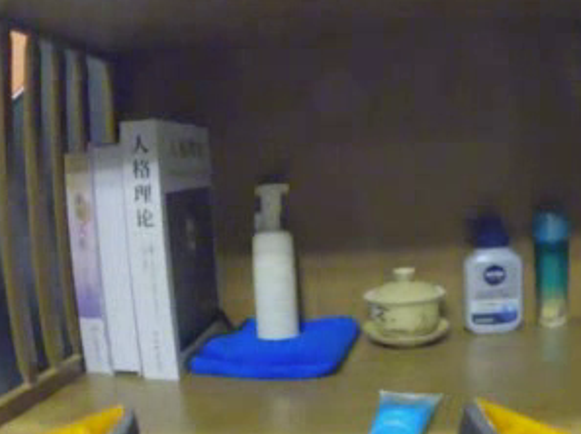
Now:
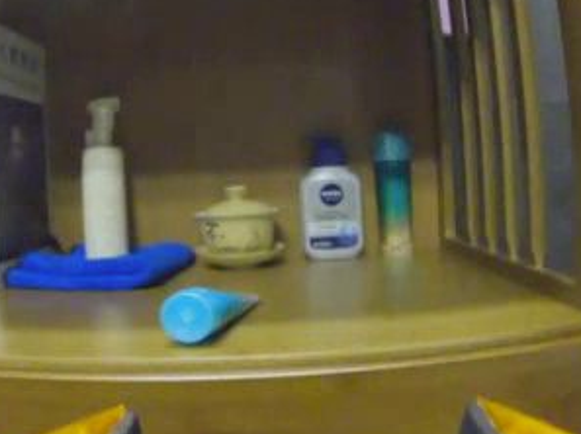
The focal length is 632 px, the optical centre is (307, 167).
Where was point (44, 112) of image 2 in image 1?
[211, 194]
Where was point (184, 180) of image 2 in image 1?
[351, 259]
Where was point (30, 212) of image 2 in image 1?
[203, 295]
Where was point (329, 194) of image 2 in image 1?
[492, 274]
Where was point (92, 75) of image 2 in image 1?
[256, 153]
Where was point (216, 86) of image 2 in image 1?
[378, 163]
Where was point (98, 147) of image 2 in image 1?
[268, 232]
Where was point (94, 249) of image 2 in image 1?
[266, 329]
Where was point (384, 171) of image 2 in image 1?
[544, 248]
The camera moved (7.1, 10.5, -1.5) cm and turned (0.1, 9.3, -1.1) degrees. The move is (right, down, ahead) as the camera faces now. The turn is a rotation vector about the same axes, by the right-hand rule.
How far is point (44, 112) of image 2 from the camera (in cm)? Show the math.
In image 1: (211, 194)
Lens distortion: too large to triangulate
Depth ≈ 67.8 cm
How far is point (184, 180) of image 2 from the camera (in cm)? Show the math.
In image 1: (351, 259)
Lens distortion: too large to triangulate
Depth ≈ 72.4 cm
